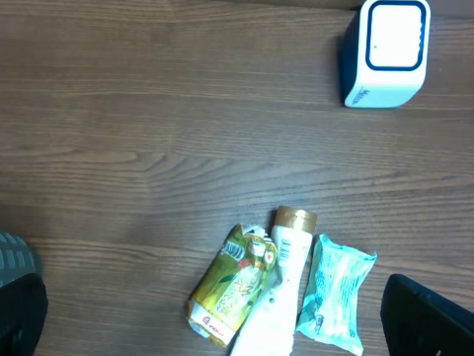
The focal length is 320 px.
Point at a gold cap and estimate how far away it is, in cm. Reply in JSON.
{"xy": [293, 218], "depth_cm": 37.7}
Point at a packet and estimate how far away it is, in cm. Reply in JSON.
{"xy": [223, 298], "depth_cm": 36.0}
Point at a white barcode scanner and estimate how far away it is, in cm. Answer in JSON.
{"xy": [386, 38], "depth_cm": 39.8}
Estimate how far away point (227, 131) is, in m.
0.45
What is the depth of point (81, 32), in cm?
48.0
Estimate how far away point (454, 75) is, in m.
0.47
